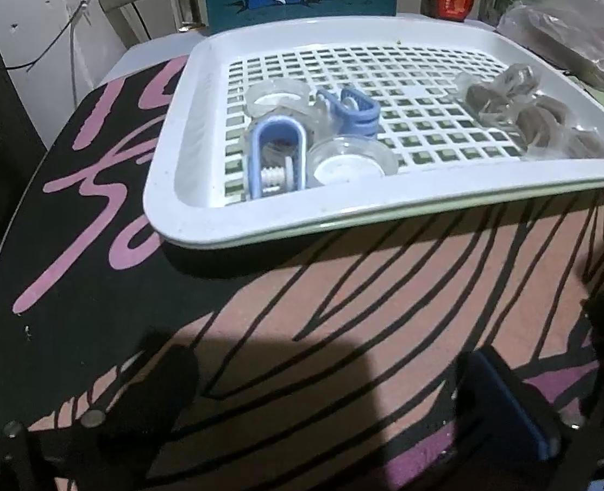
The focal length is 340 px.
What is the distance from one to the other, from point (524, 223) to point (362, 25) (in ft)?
0.80

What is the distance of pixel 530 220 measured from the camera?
14.8 centimetres

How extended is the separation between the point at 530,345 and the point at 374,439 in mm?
74

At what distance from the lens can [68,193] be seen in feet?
0.62

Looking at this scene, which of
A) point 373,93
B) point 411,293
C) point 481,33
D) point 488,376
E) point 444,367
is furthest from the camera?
point 481,33

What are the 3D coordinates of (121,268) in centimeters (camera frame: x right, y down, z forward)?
(-8.9, 1.1, 14.7)

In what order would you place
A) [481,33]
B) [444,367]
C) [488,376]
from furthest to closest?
[481,33]
[444,367]
[488,376]

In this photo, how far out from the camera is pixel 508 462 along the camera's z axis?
60 mm

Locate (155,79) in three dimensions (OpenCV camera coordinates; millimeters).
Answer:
(-152, -168, 286)

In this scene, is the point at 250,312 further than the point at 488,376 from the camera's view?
Yes

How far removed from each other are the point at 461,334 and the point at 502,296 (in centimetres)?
2.9

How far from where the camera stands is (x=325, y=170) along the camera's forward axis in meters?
0.15

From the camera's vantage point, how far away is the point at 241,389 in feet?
0.36

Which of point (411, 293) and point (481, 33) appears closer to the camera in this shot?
point (411, 293)

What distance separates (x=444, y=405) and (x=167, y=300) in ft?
0.39

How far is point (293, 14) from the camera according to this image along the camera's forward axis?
37.0 cm

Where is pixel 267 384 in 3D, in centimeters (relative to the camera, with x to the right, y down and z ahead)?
(-1.3, 4.9, 11.1)

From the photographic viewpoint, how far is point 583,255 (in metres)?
0.13

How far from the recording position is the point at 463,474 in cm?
8.3

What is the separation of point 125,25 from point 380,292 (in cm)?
64.5

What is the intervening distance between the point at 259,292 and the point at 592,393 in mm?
150

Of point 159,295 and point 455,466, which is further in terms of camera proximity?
point 159,295

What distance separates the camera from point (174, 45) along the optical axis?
0.38m
